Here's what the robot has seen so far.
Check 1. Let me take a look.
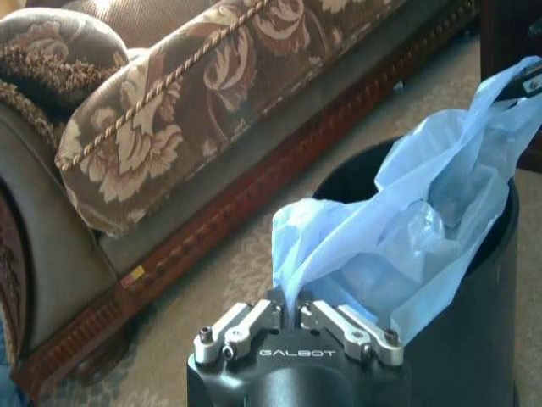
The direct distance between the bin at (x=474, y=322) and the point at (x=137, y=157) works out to 59 centimetres.
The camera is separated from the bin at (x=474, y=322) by 25 centimetres.
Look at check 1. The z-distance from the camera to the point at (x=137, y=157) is 57 centimetres.
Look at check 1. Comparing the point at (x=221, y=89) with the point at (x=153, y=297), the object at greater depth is the point at (x=153, y=297).
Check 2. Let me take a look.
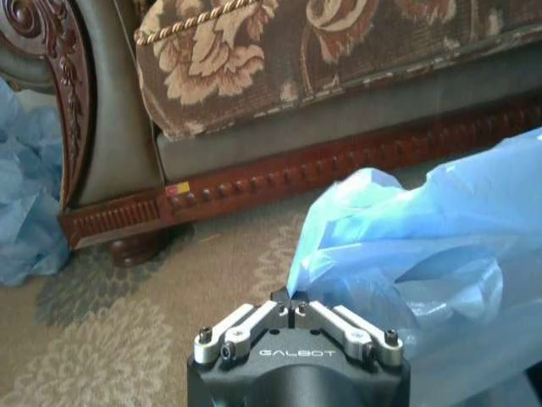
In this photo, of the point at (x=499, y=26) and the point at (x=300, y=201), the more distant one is the point at (x=300, y=201).
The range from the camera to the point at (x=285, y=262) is 65 centimetres.
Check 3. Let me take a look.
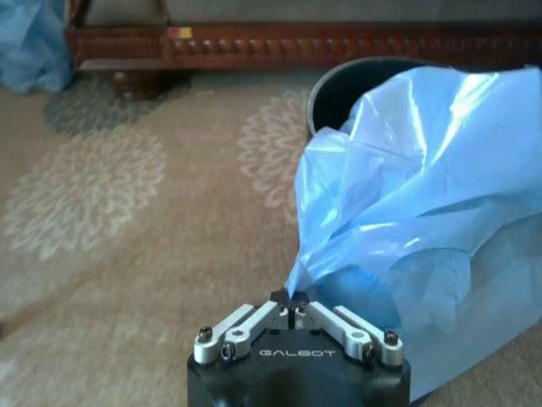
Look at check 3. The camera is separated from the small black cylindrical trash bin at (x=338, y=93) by 33 centimetres.
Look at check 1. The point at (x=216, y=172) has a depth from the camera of 74 centimetres.
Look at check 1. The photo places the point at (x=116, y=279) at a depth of 69 centimetres.
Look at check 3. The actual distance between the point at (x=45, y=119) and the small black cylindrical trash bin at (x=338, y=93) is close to 83 centimetres.
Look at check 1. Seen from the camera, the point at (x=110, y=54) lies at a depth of 70 centimetres.
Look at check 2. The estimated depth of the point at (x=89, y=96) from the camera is 57 centimetres.
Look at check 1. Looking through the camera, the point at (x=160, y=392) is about 62 centimetres away.
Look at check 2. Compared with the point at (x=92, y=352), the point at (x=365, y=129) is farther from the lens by 11 centimetres.
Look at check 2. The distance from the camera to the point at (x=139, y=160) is 63 centimetres.
